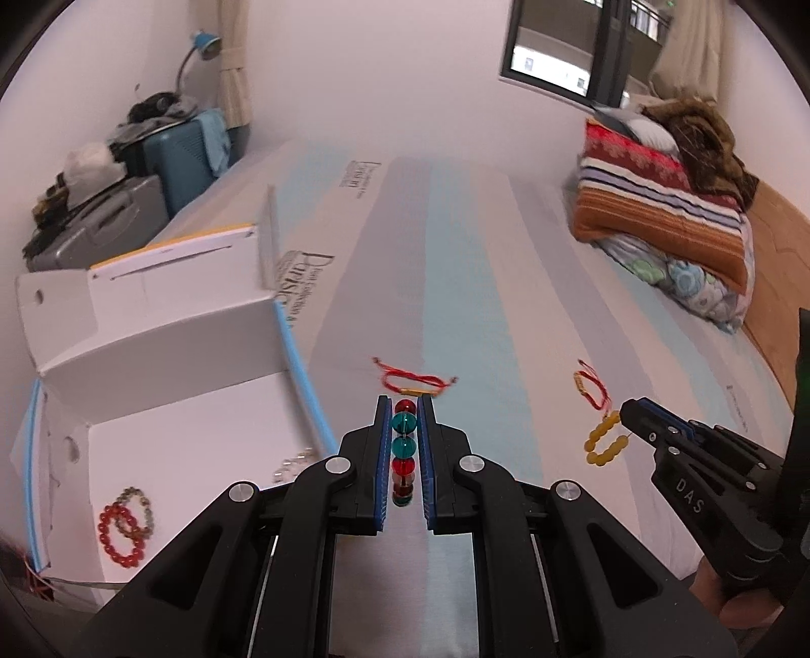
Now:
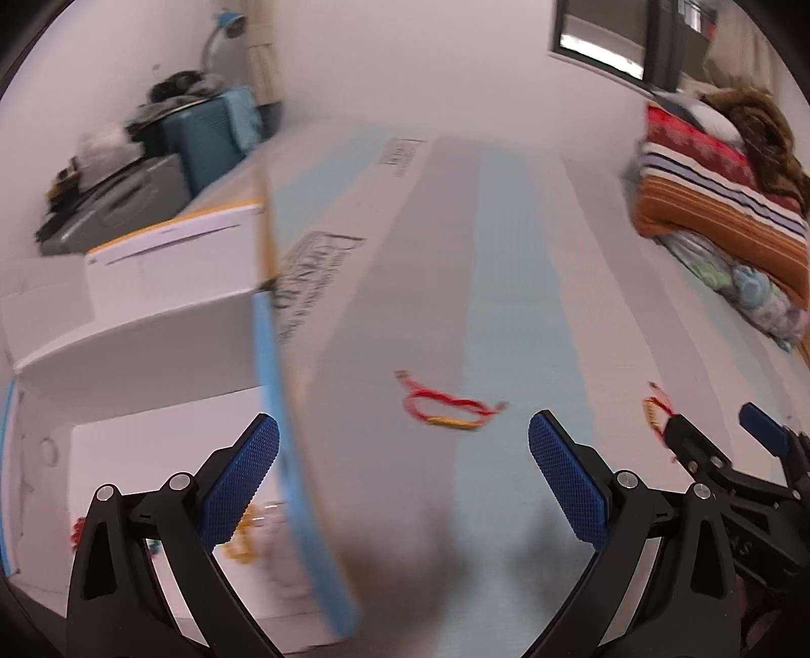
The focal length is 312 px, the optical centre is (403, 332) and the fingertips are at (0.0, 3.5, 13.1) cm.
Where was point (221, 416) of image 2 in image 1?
[231, 406]
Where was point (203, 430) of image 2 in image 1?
[215, 420]
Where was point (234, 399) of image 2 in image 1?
[239, 391]
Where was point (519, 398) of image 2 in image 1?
[468, 373]
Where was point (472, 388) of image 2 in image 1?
[430, 368]
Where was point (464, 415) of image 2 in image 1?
[426, 387]
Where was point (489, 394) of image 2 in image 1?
[444, 371]
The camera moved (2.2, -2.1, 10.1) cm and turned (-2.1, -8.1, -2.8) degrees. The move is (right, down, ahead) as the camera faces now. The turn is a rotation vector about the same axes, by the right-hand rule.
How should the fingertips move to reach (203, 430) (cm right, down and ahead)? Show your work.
In image 1: (215, 420)
Lens distortion: too large to triangulate
Depth by eye ≈ 25.1 cm
Right of the camera ≈ -19.8 cm
Down from the camera ≈ 9.7 cm
From the fingertips = (right, down, depth) - fingertips = (-19.8, 9.7, 25.1) - (0.0, 3.5, 13.1) = (-19.8, 6.2, 12.0) cm
Between the fingers? no
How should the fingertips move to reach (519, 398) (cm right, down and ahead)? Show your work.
In image 1: (468, 373)
Lens distortion: too large to triangulate
Depth by eye ≈ 30.8 cm
Right of the camera ≈ 12.3 cm
Down from the camera ≈ 6.9 cm
From the fingertips = (right, down, depth) - fingertips = (12.3, 6.9, 30.8) - (0.0, 3.5, 13.1) = (12.3, 3.4, 17.7) cm
Between the fingers? no
